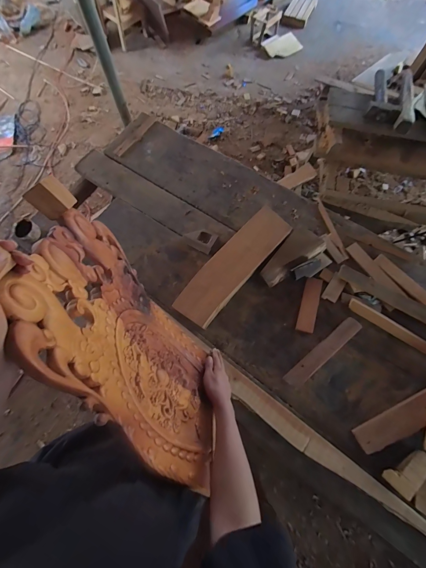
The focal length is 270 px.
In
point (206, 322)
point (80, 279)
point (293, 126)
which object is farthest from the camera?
point (293, 126)

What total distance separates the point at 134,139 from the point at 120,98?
15.84 inches

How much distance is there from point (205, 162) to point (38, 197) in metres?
0.81

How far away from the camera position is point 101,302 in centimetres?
44.8

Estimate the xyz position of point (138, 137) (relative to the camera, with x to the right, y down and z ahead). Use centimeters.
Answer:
(-32.1, -63.4, 114.5)

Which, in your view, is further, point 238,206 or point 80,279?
point 238,206

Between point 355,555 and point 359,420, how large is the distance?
36.30 inches

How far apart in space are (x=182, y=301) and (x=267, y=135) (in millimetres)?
1822

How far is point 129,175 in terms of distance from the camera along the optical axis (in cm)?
110.9

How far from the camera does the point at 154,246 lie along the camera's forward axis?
993 millimetres

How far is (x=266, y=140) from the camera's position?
2097 mm

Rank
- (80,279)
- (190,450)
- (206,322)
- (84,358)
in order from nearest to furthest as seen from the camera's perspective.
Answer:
(84,358) < (80,279) < (190,450) < (206,322)

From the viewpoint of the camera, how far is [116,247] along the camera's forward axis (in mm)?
557

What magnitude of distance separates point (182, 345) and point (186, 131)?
76.02 inches

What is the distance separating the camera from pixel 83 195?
3.770 feet

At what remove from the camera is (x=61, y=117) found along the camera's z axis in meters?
2.21

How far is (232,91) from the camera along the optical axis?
2246 mm

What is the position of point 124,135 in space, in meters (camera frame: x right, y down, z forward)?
(-0.384, -0.643, 1.148)

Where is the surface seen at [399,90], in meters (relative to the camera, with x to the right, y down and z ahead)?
(0.763, -0.793, 1.106)

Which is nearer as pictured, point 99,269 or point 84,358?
point 84,358

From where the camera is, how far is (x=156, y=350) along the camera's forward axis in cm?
60.8

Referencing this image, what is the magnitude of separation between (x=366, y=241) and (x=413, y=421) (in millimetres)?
581

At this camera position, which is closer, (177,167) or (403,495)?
(403,495)
